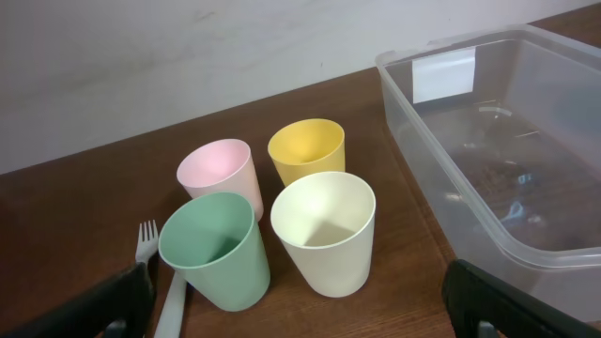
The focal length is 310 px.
**On a mirror-reversed display of this view, which side of the yellow cup near (305, 148) would the green cup near (211, 248) show up on, right or left?**
Right.

**If the wrist camera were rolled a half turn about its viewing axis before the shot, which side of the white fork near (146, 248) would the yellow cup near (305, 148) appear on, right or left?**
Left.

